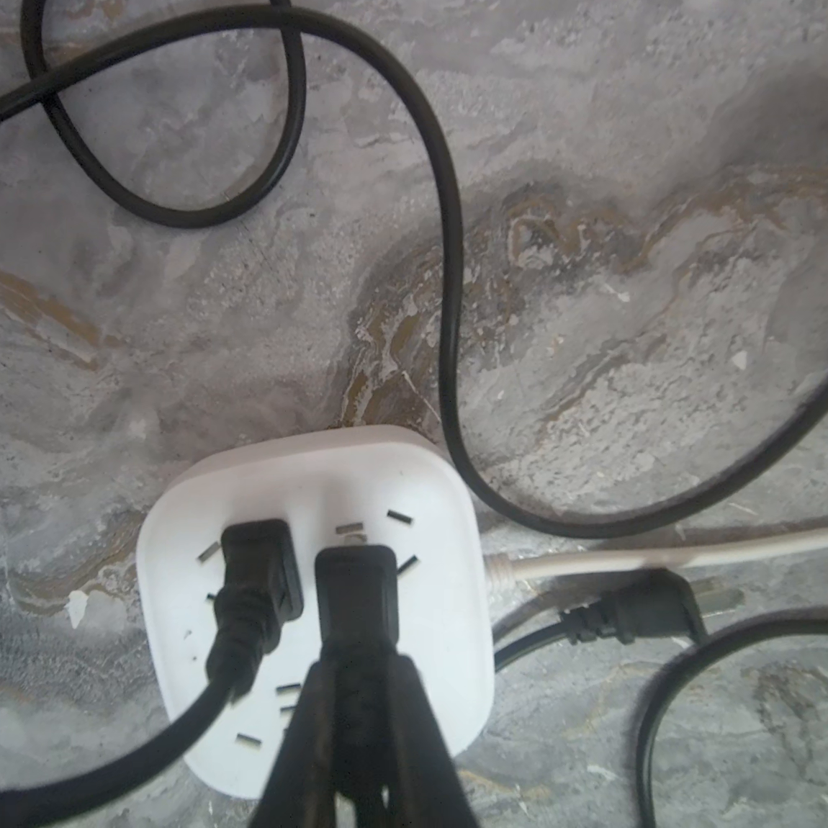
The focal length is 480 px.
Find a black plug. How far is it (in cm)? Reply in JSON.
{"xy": [261, 595], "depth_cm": 11.1}
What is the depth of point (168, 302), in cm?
15.2
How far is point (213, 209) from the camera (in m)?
0.145
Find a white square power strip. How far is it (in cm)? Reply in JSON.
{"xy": [366, 484], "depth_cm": 13.0}
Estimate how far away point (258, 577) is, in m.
0.115
